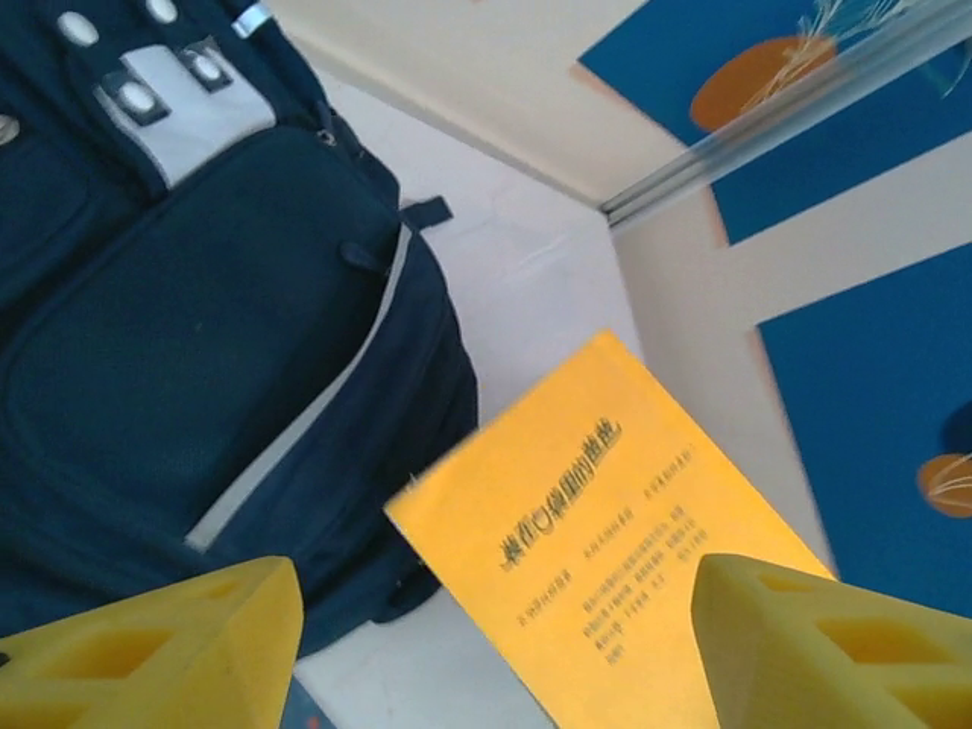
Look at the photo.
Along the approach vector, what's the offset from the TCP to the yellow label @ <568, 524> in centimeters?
Roughly 13.6 cm

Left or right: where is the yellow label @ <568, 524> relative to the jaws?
Right

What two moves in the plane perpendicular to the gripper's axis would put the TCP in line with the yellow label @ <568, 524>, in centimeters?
Right 3.3 cm and down 11.0 cm

